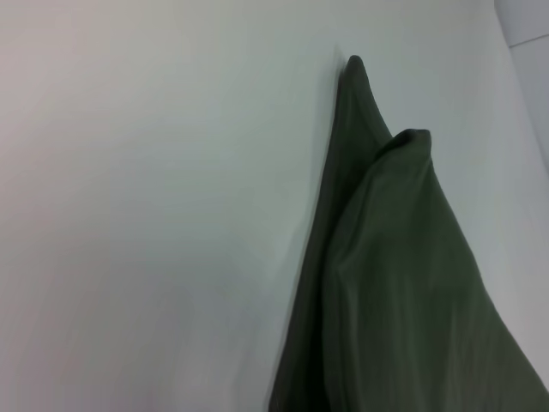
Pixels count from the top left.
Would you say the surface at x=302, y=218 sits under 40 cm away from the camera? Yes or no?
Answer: Yes.
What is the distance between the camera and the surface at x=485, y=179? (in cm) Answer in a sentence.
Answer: The depth of the surface at x=485, y=179 is 58.1 cm.
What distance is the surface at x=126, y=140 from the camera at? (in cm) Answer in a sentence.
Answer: Seen from the camera, the surface at x=126, y=140 lies at a depth of 15.3 cm.
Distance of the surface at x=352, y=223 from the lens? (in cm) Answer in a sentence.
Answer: The camera sees the surface at x=352, y=223 at a depth of 24.0 cm.
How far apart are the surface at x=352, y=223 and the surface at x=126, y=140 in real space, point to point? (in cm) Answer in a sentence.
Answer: The segment joining the surface at x=352, y=223 and the surface at x=126, y=140 has a length of 12.1 cm.
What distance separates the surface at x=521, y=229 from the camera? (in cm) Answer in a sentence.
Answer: Along the camera's viewing axis, the surface at x=521, y=229 is 71.7 cm out.
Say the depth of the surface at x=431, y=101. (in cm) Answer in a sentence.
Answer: The surface at x=431, y=101 is at a depth of 45.2 cm.
